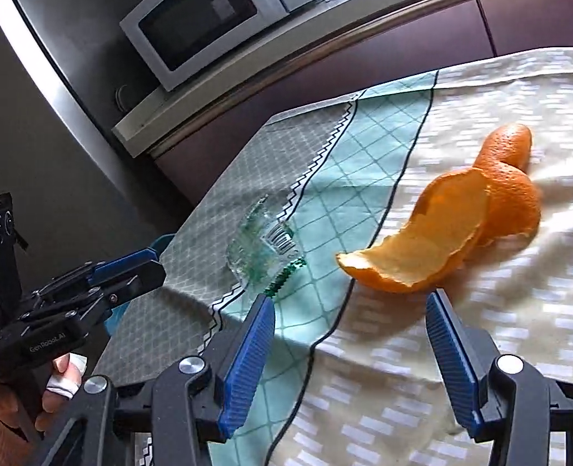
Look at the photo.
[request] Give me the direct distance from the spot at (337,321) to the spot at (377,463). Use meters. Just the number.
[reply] 0.079
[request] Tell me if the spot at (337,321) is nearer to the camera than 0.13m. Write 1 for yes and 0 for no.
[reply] 0
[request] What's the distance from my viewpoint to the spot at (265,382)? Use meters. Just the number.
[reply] 0.176
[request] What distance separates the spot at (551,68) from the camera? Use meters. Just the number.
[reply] 0.192
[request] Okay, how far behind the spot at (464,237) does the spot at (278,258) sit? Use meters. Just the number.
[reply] 0.082
